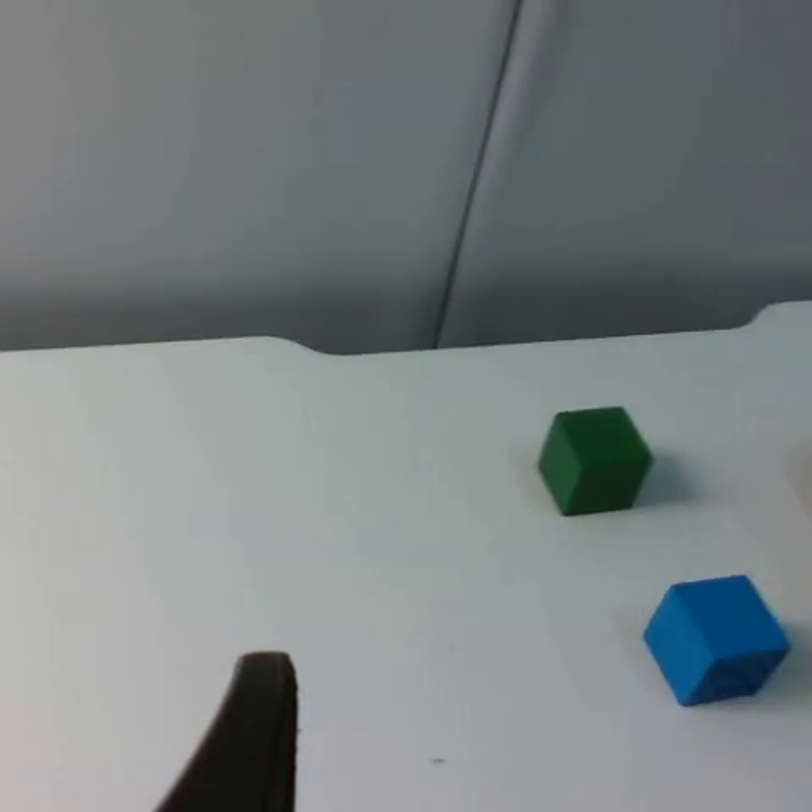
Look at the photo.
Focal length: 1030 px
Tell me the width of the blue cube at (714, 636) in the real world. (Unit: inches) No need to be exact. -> Approximately 3 inches.
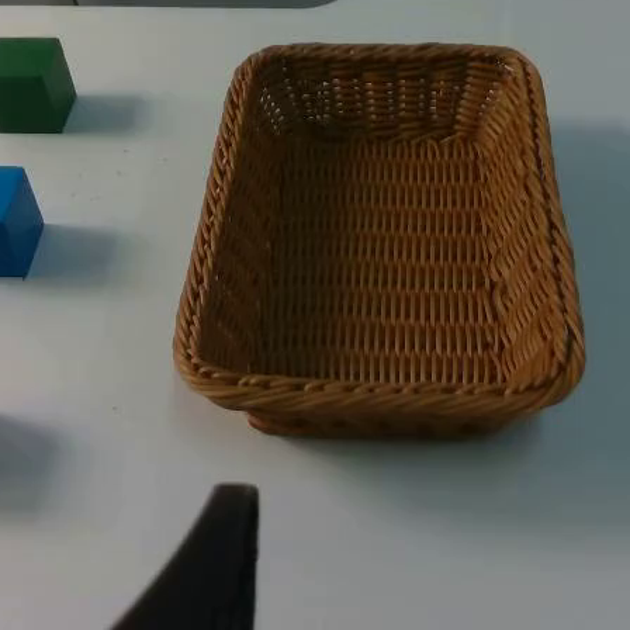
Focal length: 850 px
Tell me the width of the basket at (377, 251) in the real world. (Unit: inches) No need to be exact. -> Approximately 8 inches.
